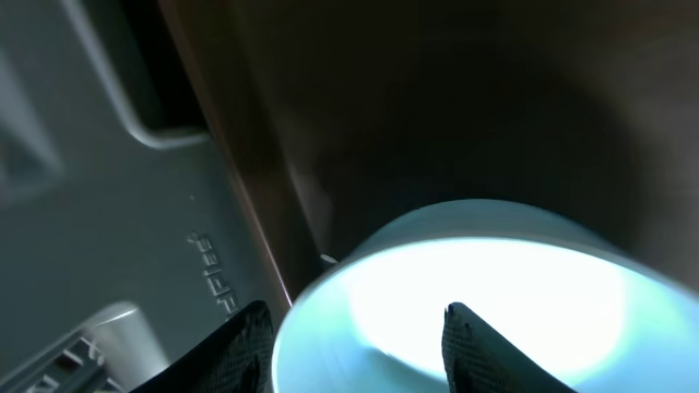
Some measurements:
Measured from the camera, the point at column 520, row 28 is 0.097 m away.
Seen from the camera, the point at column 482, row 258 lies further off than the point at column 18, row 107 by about 0.038 m.
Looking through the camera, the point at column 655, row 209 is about 0.105 m away.
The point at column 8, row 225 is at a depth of 0.076 m.
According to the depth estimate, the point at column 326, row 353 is 0.124 m from the camera.
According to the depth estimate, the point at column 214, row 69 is 0.120 m from the camera.
